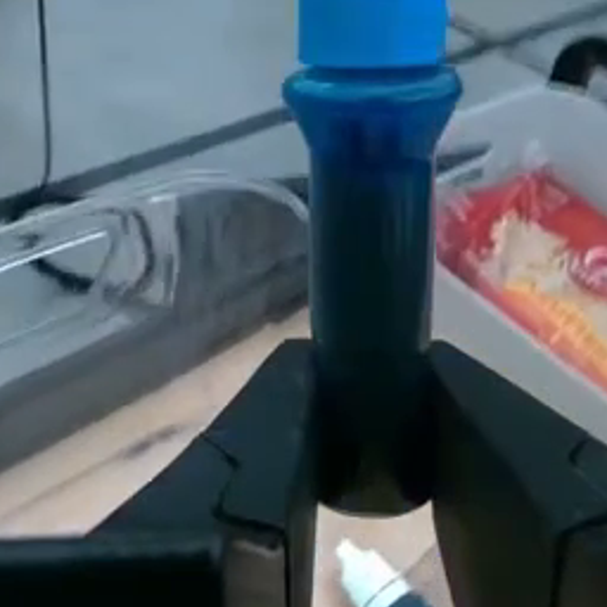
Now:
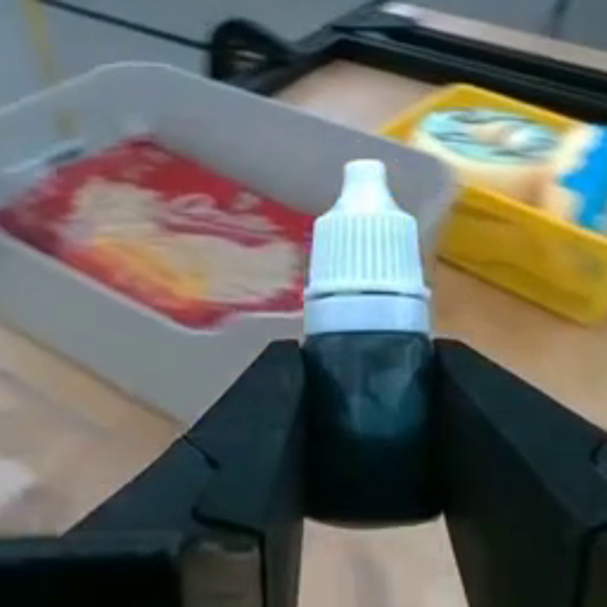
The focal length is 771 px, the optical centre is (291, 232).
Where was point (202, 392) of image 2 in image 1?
out of view
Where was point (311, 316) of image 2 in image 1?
moved
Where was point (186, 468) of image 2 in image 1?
on the gripper
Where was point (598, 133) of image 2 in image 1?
out of view
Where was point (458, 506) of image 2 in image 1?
on the gripper
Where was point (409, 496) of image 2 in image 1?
on the gripper
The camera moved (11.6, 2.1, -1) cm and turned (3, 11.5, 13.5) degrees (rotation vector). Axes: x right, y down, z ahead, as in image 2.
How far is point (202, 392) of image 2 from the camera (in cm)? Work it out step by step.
In image 1: out of view, so can't triangulate
Depth ≈ 28.1 cm
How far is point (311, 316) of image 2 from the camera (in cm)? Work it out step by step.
In image 1: it moved, so can't triangulate
Depth ≈ 9.8 cm
